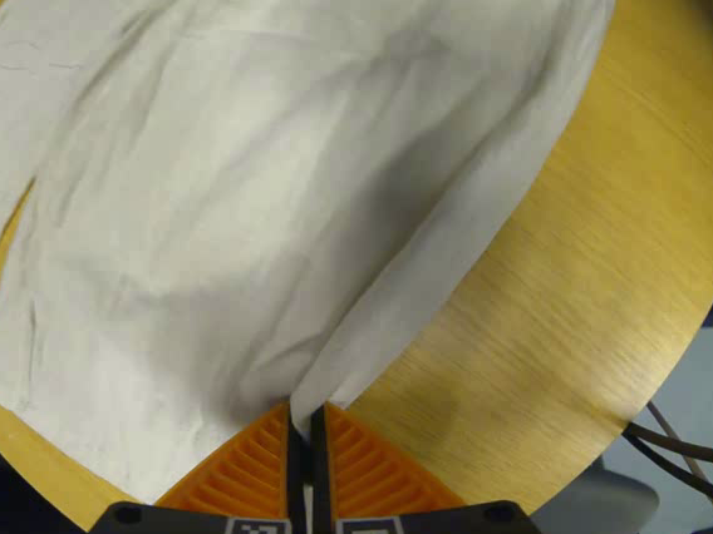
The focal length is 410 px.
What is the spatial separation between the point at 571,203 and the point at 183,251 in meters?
0.16

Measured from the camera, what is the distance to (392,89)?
0.15m

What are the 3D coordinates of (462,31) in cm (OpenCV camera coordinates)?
(5.0, -11.6, 14.5)

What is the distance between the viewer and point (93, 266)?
0.16 m

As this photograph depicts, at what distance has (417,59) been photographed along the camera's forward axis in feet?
0.48

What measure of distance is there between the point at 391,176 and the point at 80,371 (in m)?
0.19

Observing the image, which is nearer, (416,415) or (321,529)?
(321,529)

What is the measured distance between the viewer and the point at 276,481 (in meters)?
0.10

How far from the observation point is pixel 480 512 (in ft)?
0.24

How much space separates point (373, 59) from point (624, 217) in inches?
5.22

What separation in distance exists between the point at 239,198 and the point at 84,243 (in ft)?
0.28

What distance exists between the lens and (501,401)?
0.16m

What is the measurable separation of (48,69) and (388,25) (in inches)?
8.03

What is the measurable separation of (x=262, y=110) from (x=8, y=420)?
28.0 cm

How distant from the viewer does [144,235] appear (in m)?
0.16

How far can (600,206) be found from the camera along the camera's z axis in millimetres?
146

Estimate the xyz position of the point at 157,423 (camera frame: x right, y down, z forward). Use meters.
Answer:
(-0.094, 0.089, 0.165)

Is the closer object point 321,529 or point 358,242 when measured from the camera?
point 321,529

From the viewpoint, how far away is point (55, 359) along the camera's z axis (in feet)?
0.55

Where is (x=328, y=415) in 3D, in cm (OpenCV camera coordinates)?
(-0.9, 6.2, 13.7)

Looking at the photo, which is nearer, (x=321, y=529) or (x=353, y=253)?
(x=321, y=529)
